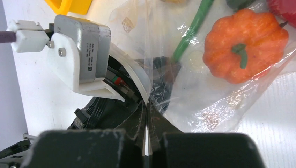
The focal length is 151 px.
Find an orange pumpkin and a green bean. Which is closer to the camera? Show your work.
Orange pumpkin: at (241, 42), depth: about 17.6 cm
Green bean: at (190, 34), depth: about 23.4 cm
Comparison: 17.6 < 23.4
Closer to the camera: orange pumpkin
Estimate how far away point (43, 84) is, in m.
0.492
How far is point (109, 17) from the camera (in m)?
0.310
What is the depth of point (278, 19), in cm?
16.7
